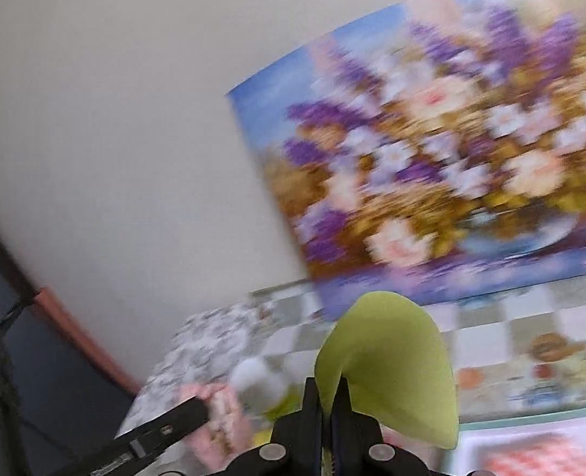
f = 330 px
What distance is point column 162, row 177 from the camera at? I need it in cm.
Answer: 64.5
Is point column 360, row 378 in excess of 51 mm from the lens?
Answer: Yes.
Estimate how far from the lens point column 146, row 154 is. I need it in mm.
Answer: 627
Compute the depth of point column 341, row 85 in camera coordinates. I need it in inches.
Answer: 15.4
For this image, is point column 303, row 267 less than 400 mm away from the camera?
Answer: No.
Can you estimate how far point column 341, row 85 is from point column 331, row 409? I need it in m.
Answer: 0.393
